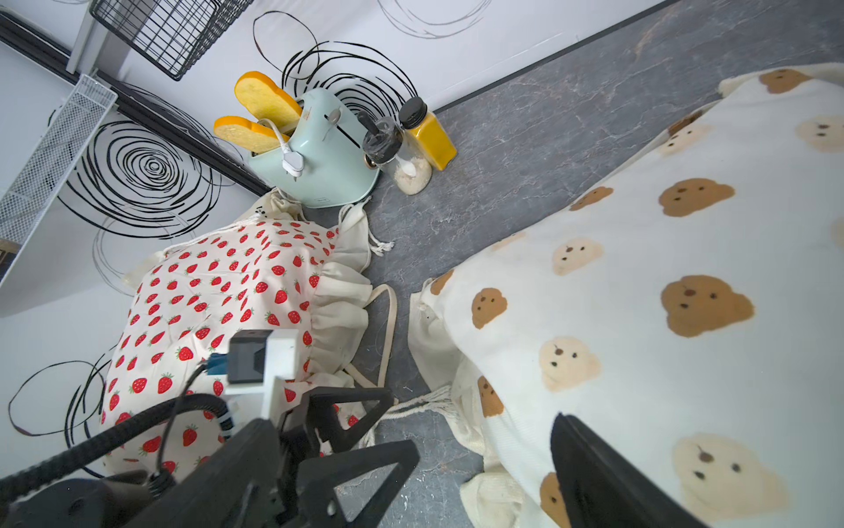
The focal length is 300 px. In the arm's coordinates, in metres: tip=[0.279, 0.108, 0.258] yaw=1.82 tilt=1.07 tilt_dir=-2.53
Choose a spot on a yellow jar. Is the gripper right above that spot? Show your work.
Yellow jar: pixel (420, 123)
Spot straight below the gripper: (534, 436)
Error right in the picture ≈ -0.094 m
Error up in the picture ≈ 0.371 m
Picture right, in the arm's axes = (cos(yaw), sin(yaw)) = (cos(1.82), sin(1.82)) = (-0.247, 0.969)
Picture up, in the arm's axes = (-sin(yaw), cos(yaw)) = (-0.969, -0.247)
Move = error right × picture right + error up × picture up = -0.094 × (-0.247, 0.969) + 0.371 × (-0.969, -0.247) = (-0.336, -0.183) m
New position = tip + move = (0.279, 0.108) + (-0.336, -0.183) = (-0.057, -0.075) m
Distance to move = √((-0.336)² + (-0.183)²) = 0.383 m
Lined up (within 0.02 m)? 0.383 ≥ 0.02, so no
